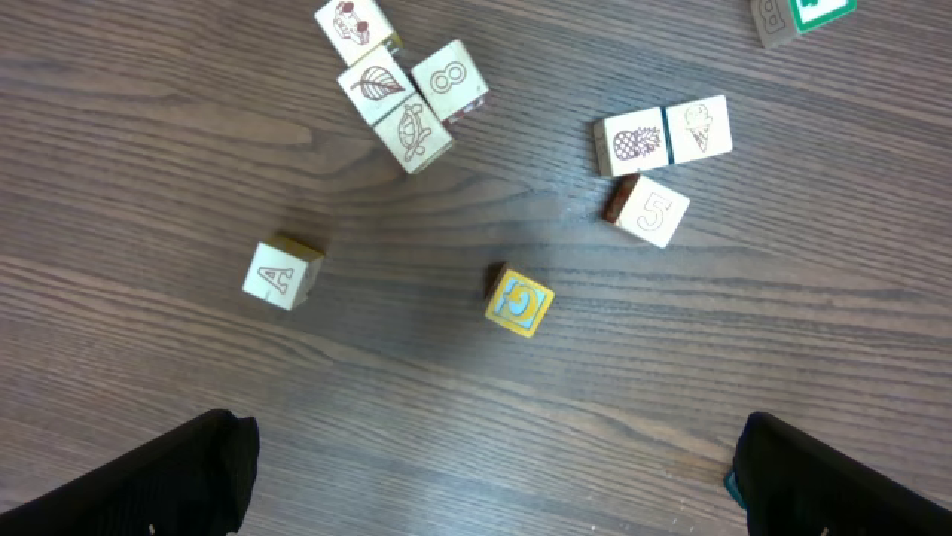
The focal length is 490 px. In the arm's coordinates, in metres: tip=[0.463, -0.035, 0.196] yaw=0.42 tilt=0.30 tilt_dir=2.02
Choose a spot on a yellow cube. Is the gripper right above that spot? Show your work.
Yellow cube: at (521, 300)
Going straight down, the gripper lands at: (479, 274)
Offset right in the picture ≈ 0.024 m
Offset up in the picture ≈ -0.008 m
Picture right, in the arm's axes = (cos(yaw), sin(yaw)) = (cos(0.42), sin(0.42)) = (0.913, 0.408)
Picture up, in the arm's axes = (-sin(yaw), cos(yaw)) = (-0.408, 0.913)
Move = offset right × picture right + offset up × picture up = 0.024 × (0.913, 0.408) + (-0.008) × (-0.408, 0.913) = (0.025, 0.002) m
Target = tip + move = (0.463, -0.035) + (0.025, 0.002) = (0.488, -0.033) m
Length of the move = √(0.025² + 0.002²) = 0.025 m
Lined up (within 0.02 m)? 0.025 ≥ 0.02, so no
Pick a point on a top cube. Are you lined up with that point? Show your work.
Top cube: at (365, 29)
Going straight down, the gripper lands at: (479, 274)
Offset right in the picture ≈ -0.059 m
Offset up in the picture ≈ 0.130 m
Picture right, in the arm's axes = (cos(yaw), sin(yaw)) = (cos(0.42), sin(0.42)) = (0.913, 0.408)
Picture up, in the arm's axes = (-sin(yaw), cos(yaw)) = (-0.408, 0.913)
Move = offset right × picture right + offset up × picture up = -0.059 × (0.913, 0.408) + 0.130 × (-0.408, 0.913) = (-0.107, 0.095) m
Target = tip + move = (0.463, -0.035) + (-0.107, 0.095) = (0.356, 0.060) m
Length of the move = √((-0.107)² + 0.095²) = 0.143 m
Lined up (within 0.02 m)? 0.143 ≥ 0.02, so no
